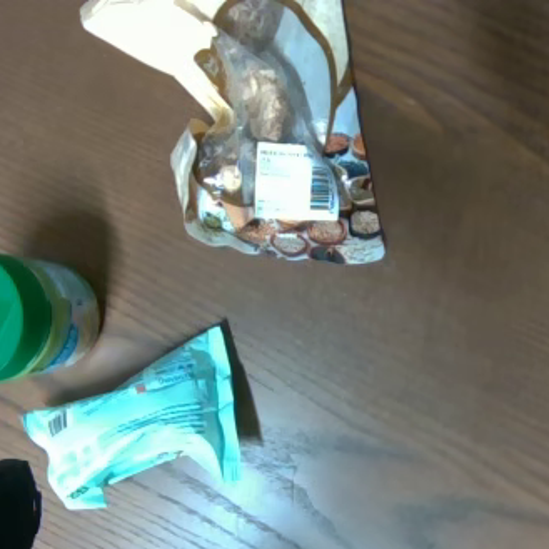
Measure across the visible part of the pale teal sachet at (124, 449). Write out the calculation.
Real size: about 10.8 cm
Edges: (50, 484), (232, 400)
Apparent size = sqrt((232 - 50)^2 + (484 - 400)^2) = 200 px
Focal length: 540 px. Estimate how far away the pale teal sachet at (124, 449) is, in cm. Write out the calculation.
Depth = focal length * real size / apparent size = 540 * 10.8 / 200 = 29.2 cm
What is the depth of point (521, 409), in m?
0.309
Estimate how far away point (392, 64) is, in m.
0.322
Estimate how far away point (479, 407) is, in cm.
31.2
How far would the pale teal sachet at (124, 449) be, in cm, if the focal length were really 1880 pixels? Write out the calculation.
Depth = focal length * real size / apparent size = 1880 * 10.8 / 200 = 101.5 cm
